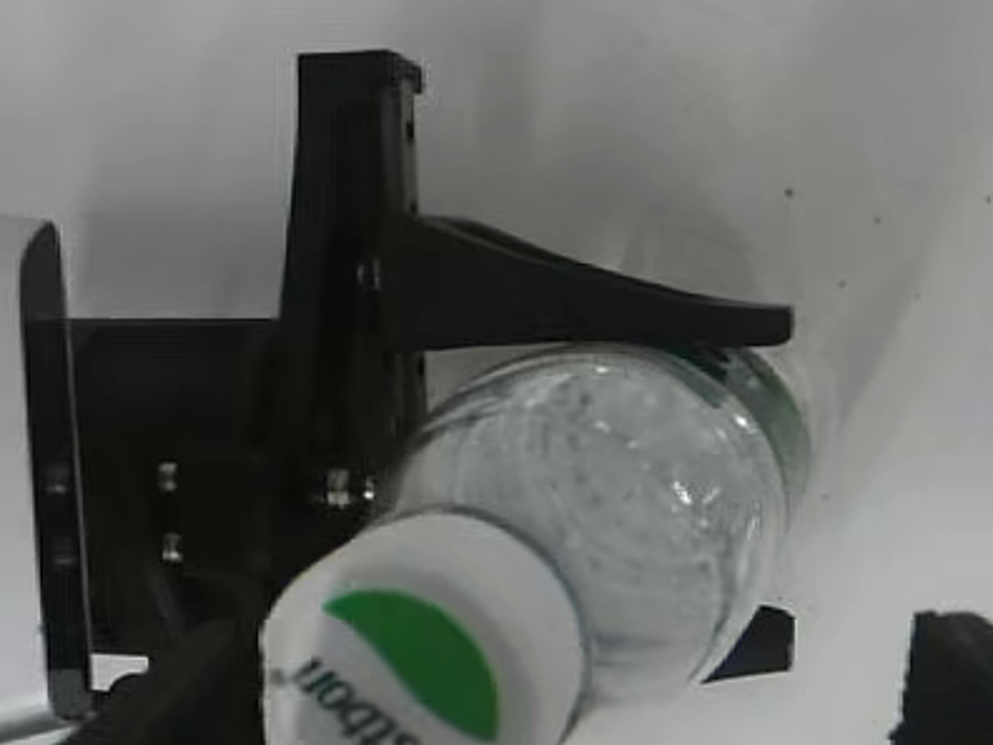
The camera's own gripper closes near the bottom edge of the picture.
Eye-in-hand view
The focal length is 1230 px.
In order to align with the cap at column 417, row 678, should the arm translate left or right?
left
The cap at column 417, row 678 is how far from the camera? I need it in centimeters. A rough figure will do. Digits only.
12
